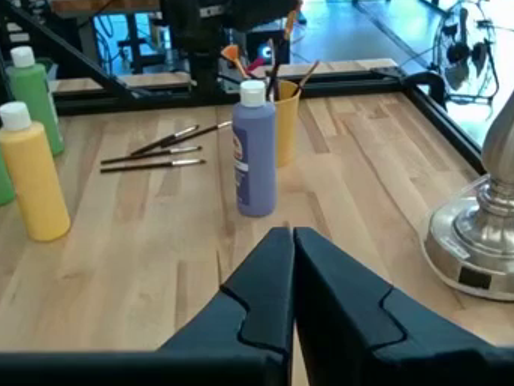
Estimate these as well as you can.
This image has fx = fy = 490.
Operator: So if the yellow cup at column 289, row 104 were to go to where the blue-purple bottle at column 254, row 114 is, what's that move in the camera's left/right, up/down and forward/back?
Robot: 45mm left, 26mm down and 110mm back
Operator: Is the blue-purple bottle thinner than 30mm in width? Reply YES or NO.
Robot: NO
